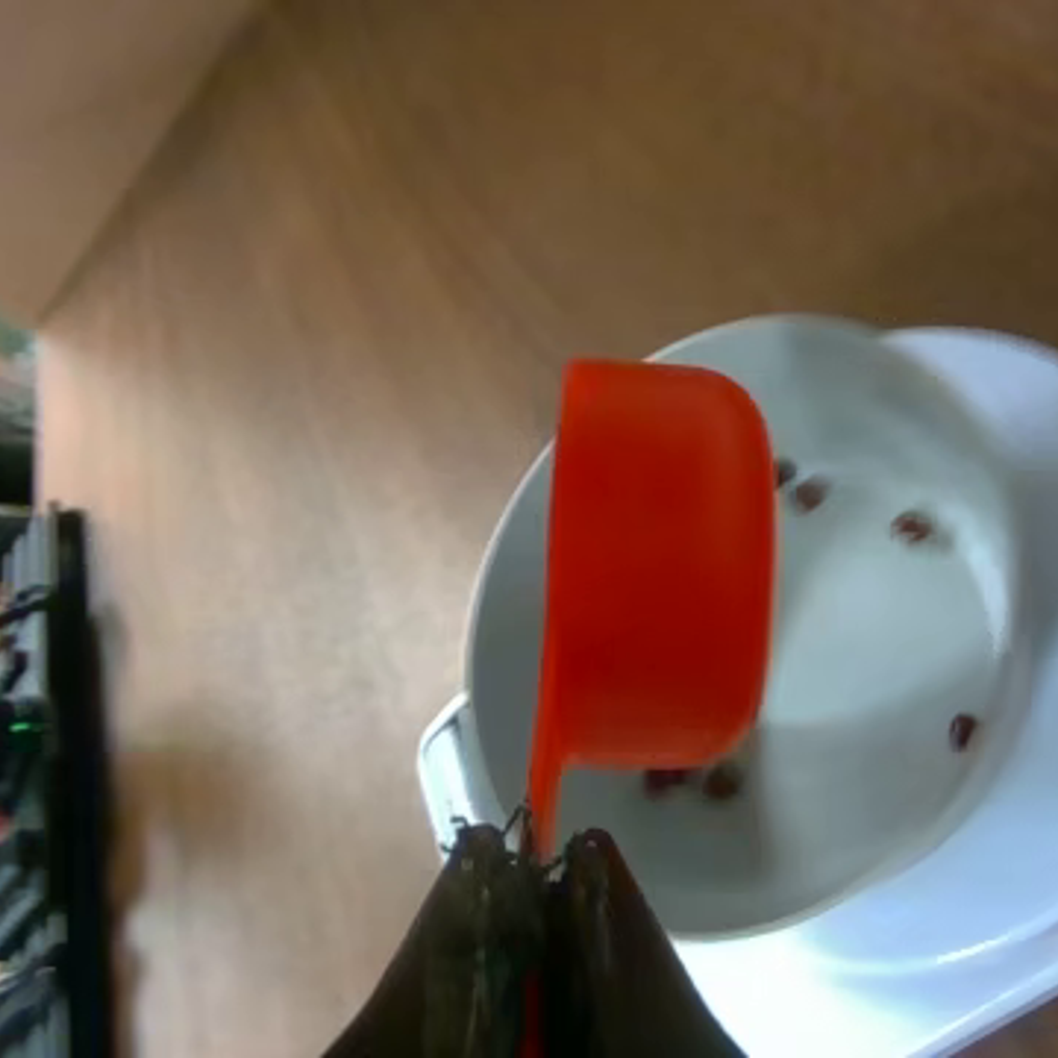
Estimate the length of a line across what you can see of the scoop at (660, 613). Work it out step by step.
True size ≈ 2.4 cm
Edges: (548, 605), (768, 622)
Size in the image = √((768 − 548)² + (622 − 605)²) = 221 px
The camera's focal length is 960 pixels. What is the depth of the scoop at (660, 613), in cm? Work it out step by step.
Depth = focal length × true size ÷ size in the image = 960 × 2.4 ÷ 221 = 10.4 cm
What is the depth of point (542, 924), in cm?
7.9
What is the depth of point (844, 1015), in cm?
19.6
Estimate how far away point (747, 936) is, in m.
0.151
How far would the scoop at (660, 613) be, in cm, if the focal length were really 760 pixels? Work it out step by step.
Depth = focal length × true size ÷ size in the image = 760 × 2.4 ÷ 221 = 8.3 cm
